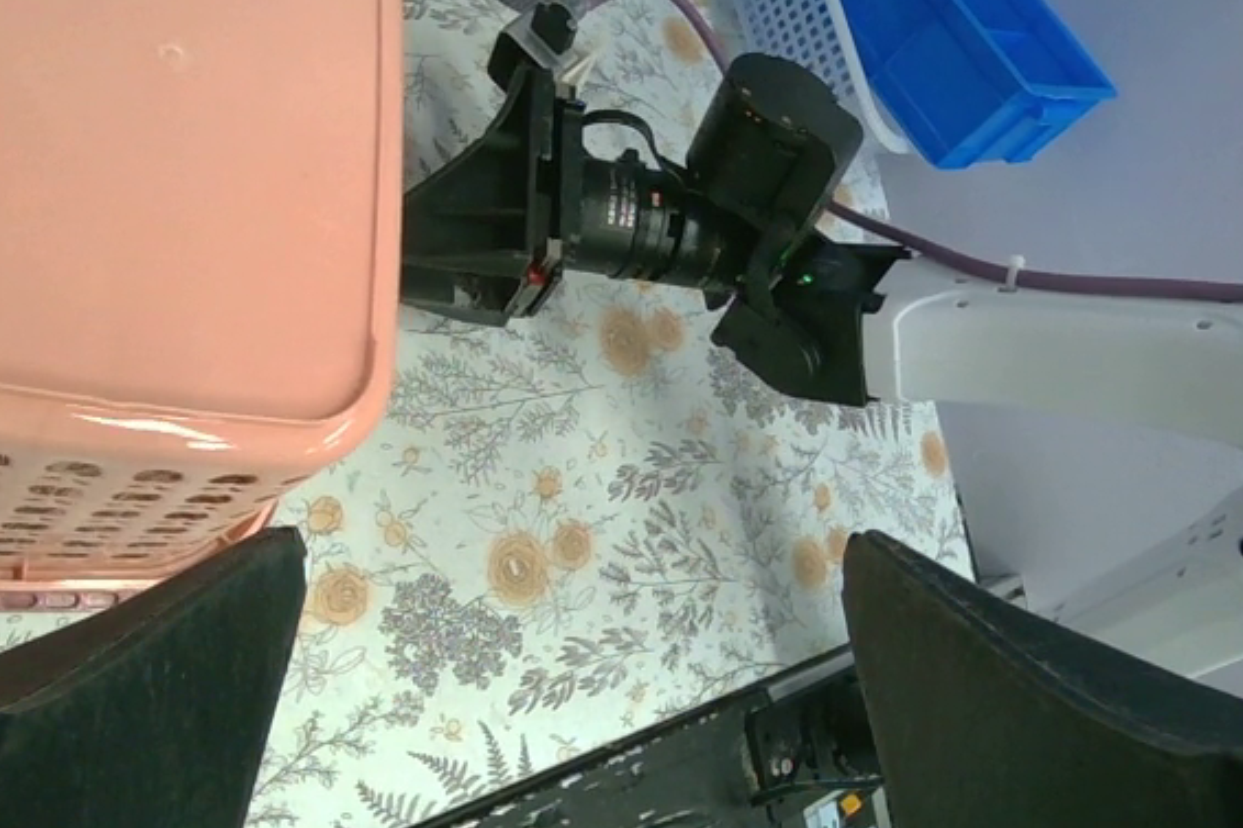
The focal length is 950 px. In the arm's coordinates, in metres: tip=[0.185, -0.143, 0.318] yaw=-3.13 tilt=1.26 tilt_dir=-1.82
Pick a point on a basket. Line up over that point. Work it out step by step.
Basket: at (45, 356)
Spot straight below the gripper: (102, 643)
Offset right in the picture ≈ -0.061 m
Offset up in the picture ≈ 0.056 m
Picture right, in the arm's axes = (cos(yaw), sin(yaw)) = (cos(-3.13), sin(-3.13)) = (-1.000, -0.012)
Picture up, in the arm's axes = (-sin(yaw), cos(yaw)) = (0.012, -1.000)
Move = offset right × picture right + offset up × picture up = -0.061 × (-1.000, -0.012) + 0.056 × (0.012, -1.000) = (0.062, -0.055) m
Target = tip + move = (0.185, -0.143) + (0.062, -0.055) = (0.247, -0.198) m
Length of the move = √(0.062² + (-0.055)²) = 0.083 m
Lined up before the move (within 0.02 m)? 0.083 ≥ 0.02, so no
